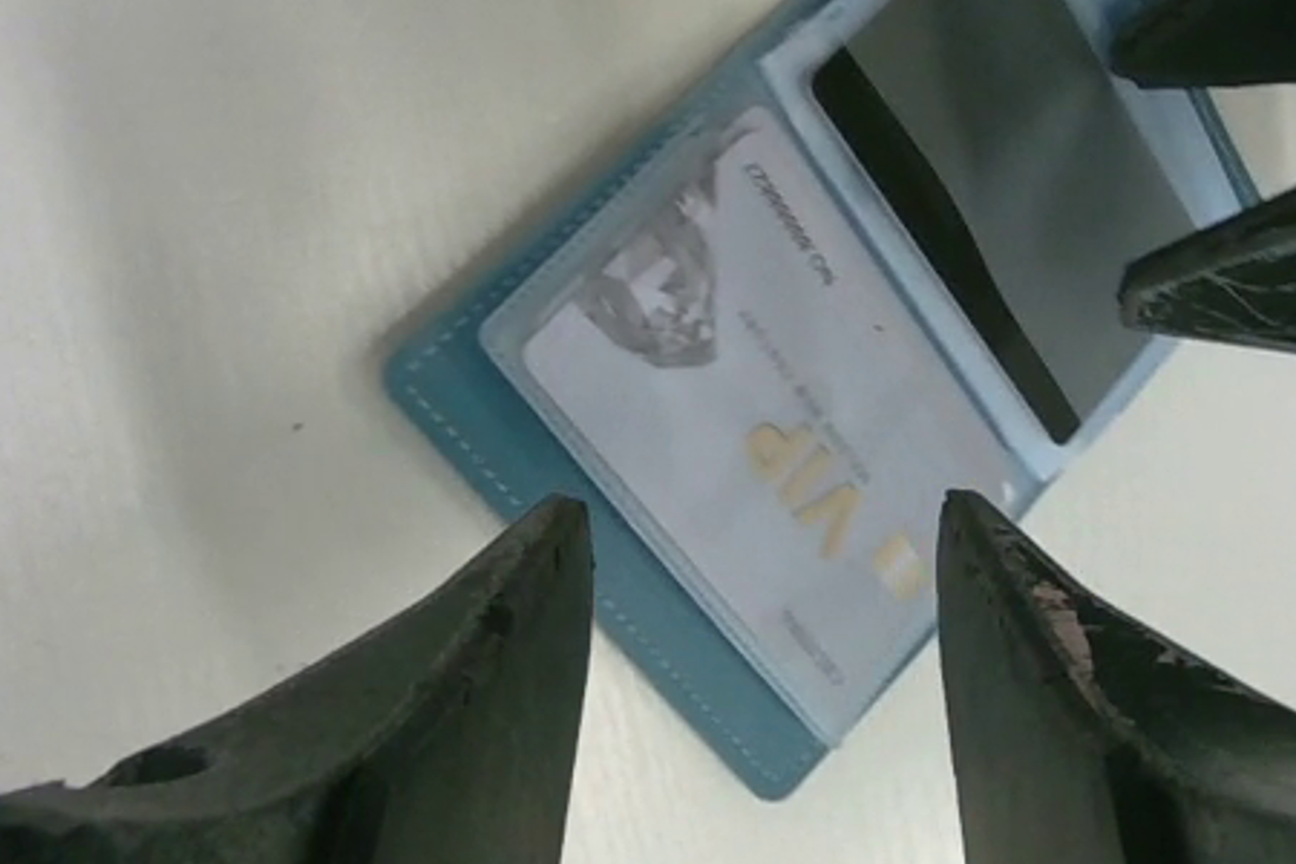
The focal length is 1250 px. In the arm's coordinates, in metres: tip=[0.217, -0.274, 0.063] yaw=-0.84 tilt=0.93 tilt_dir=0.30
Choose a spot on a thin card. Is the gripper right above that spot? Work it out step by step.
Thin card: pixel (735, 364)
Spot straight below the gripper: (617, 474)
Offset right in the image ~ 0.020 m
Offset up in the image ~ 0.017 m
Image right, in the arm's axes = (cos(yaw), sin(yaw)) = (cos(-0.84), sin(-0.84)) = (0.667, -0.745)
Image up, in the arm's axes = (-sin(yaw), cos(yaw)) = (0.745, 0.667)
Move = offset right * image right + offset up * image up = 0.020 * (0.667, -0.745) + 0.017 * (0.745, 0.667) = (0.026, -0.004) m
Goal = tip + move = (0.217, -0.274) + (0.026, -0.004) = (0.243, -0.278) m
Length of the move = sqrt(0.026**2 + (-0.004)**2) = 0.026 m
Lined up (within 0.02 m)? 0.026 >= 0.02, so no
